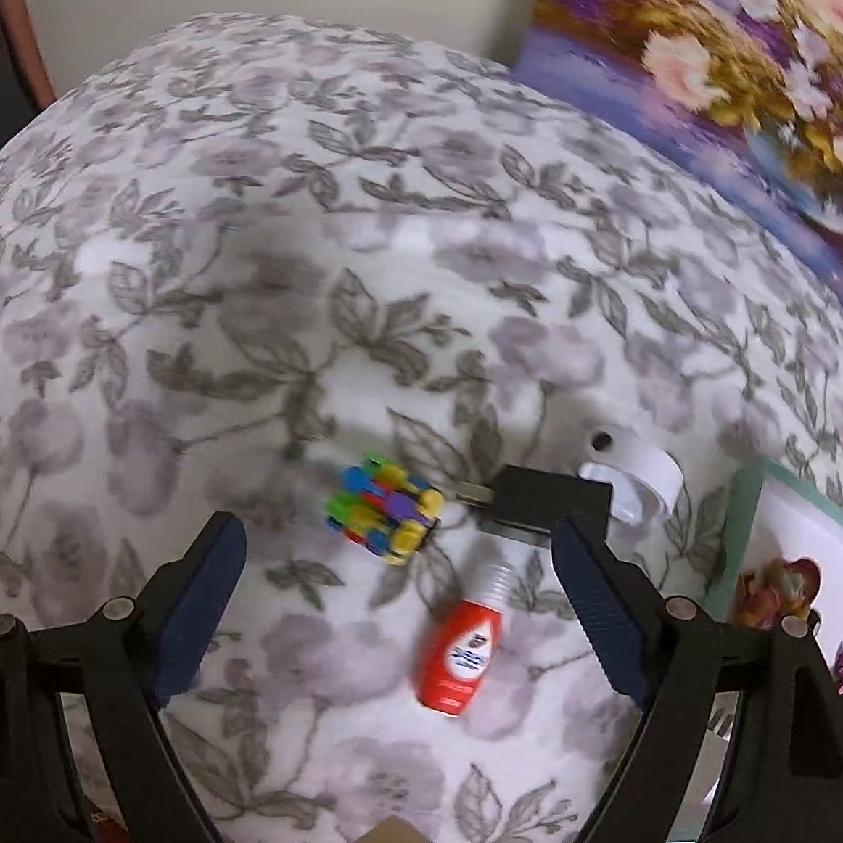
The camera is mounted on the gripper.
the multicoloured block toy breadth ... 4.0cm
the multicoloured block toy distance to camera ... 17.3cm
